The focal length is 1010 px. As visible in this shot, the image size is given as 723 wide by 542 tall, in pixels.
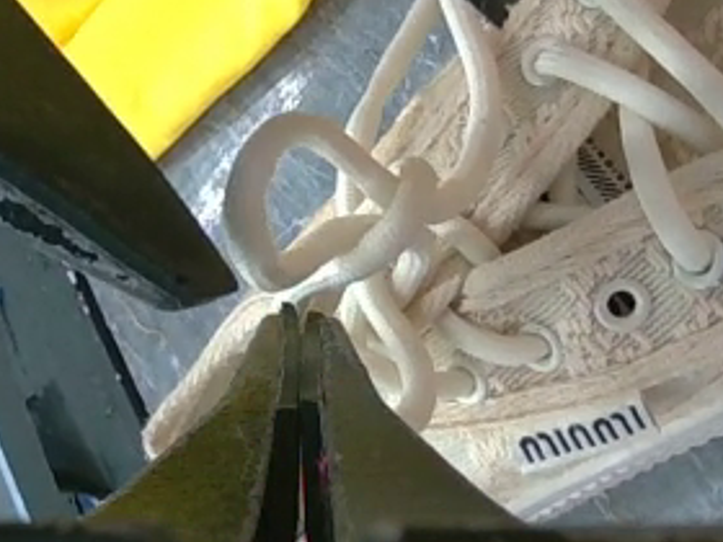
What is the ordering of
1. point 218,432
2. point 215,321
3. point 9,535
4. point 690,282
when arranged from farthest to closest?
point 215,321 → point 690,282 → point 218,432 → point 9,535

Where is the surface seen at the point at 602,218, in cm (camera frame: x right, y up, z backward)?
(3.7, 0.8, -15.8)

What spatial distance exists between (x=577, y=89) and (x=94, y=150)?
0.083 m

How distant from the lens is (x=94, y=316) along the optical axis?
15.95 inches

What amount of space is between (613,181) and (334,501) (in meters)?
0.098

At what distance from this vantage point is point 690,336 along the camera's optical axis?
0.162m

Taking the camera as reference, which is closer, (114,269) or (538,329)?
(114,269)

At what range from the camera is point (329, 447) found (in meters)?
0.097

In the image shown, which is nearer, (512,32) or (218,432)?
(218,432)

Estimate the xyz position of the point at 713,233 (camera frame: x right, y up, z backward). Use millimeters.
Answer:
(53, 6, -153)

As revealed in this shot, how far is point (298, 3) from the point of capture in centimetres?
27.2

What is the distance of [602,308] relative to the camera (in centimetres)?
16.3

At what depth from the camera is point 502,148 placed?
17.0 centimetres

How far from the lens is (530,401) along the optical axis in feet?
0.572

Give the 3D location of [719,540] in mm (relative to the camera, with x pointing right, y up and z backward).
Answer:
(12, -9, -36)

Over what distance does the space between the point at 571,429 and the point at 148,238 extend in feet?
0.298

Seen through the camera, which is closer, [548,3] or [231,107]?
[548,3]

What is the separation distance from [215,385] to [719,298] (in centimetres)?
10.6

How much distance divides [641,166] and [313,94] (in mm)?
153

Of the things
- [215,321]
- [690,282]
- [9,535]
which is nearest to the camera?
[9,535]

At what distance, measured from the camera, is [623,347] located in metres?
0.165

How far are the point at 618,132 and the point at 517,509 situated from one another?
0.084 meters

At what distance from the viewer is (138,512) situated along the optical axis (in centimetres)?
8.0
